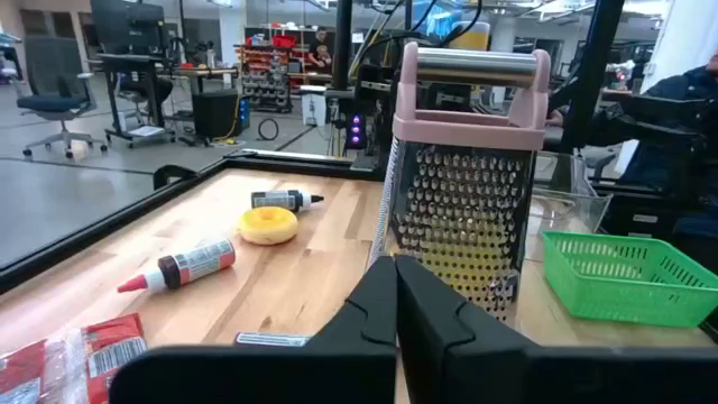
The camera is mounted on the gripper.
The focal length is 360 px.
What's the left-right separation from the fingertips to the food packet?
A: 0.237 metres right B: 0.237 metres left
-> B: 0.237 metres left
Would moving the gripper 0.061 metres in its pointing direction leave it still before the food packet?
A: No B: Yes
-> B: Yes
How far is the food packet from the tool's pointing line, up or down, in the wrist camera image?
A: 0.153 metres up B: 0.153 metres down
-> B: 0.153 metres down
